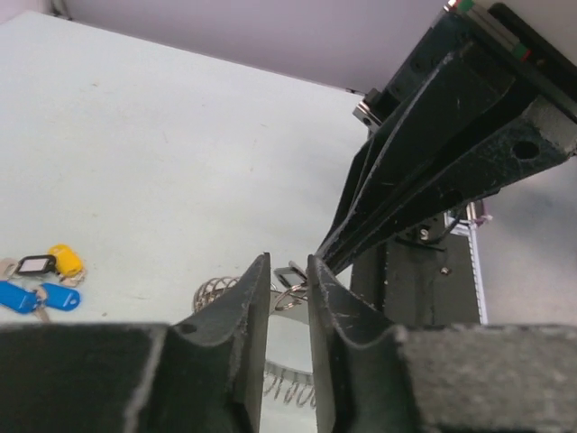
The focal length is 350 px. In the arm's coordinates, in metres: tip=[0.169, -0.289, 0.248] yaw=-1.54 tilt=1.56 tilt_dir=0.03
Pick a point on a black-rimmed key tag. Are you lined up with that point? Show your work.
Black-rimmed key tag: pixel (32, 265)
Going straight down, the gripper lands at: (256, 395)
Offset right in the picture ≈ -0.243 m
Offset up in the picture ≈ 0.116 m
Picture right, in the arm's axes = (cos(yaw), sin(yaw)) = (cos(-1.54), sin(-1.54)) = (0.031, -1.000)
Picture up, in the arm's axes = (-sin(yaw), cos(yaw)) = (1.000, 0.031)
Move = offset right × picture right + offset up × picture up = -0.243 × (0.031, -1.000) + 0.116 × (1.000, 0.031) = (0.108, 0.247) m
Goal = tip + move = (0.169, -0.289) + (0.108, 0.247) = (0.277, -0.042) m
Distance to move = √(0.108² + 0.247²) = 0.270 m
Lined up (within 0.02 m)? 0.270 ≥ 0.02, so no
